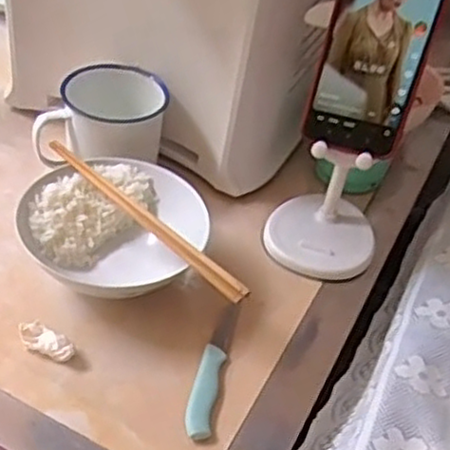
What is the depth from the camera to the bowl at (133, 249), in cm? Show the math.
Edge pixels: (15, 229), (210, 229)
Real size across the line of sight ≈ 16.5 cm
Size in pixels = 210 - 15 = 195 px
Focal length ≈ 680 px
Distance from the camera = focal length × real size / size in pixels = 680 × 16.5 / 195 = 57.5 cm
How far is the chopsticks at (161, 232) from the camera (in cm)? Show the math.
Edge pixels: (55, 140), (243, 299)
Real size across the line of sight ≈ 19.7 cm
Size in pixels = √((243 - 55)² + (299 - 140)²) = 246 px
Distance from the camera = focal length × real size / size in pixels = 680 × 19.7 / 246 = 54.5 cm
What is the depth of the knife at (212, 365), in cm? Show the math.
Edge pixels: (227, 305), (197, 443)
Real size across the line of sight ≈ 11.0 cm
Size in pixels = √((227 - 197)² + (443 - 305)²) = 141 px
Distance from the camera = focal length × real size / size in pixels = 680 × 11.0 / 141 = 53.0 cm
